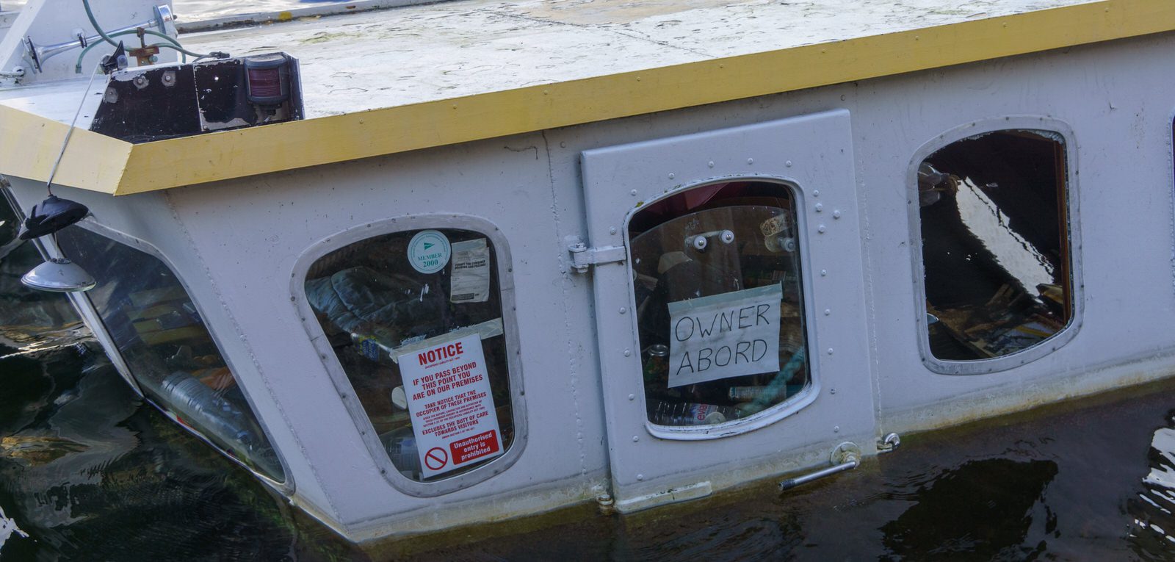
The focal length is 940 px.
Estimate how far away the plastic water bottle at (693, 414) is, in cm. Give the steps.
Endpoints: (647, 413), (740, 413)
True span: about 32.7 cm
Span in the image = 740 - 647 = 93 px
Depth = focal length * true span / span in the image = 940 * 32.7 / 93 = 330.5 cm
